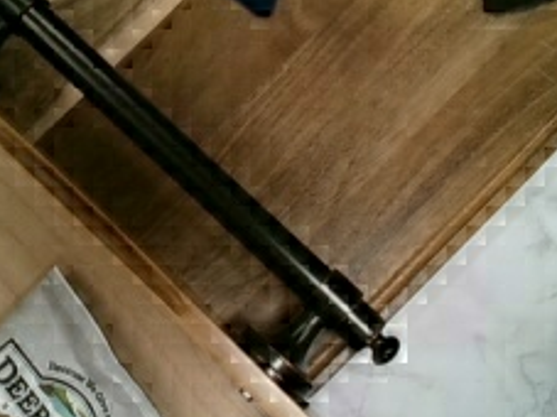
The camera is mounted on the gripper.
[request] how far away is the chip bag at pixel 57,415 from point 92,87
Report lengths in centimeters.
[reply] approx. 17.0 centimeters
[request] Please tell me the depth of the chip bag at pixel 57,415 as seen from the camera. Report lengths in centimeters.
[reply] approx. 38.7 centimeters
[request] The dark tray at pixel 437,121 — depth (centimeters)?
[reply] approx. 45.6 centimeters
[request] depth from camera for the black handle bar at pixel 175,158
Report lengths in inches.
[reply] approx. 14.9 inches
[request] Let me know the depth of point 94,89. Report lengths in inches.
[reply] approx. 15.0 inches
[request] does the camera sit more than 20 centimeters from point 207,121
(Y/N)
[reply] Y
